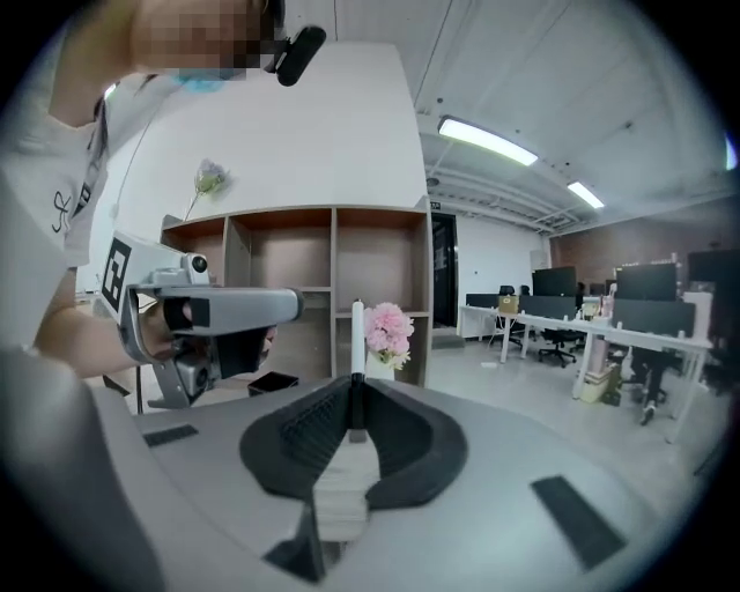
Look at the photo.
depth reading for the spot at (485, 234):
325 cm.
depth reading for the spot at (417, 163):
56 cm.
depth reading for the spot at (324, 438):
8 cm.
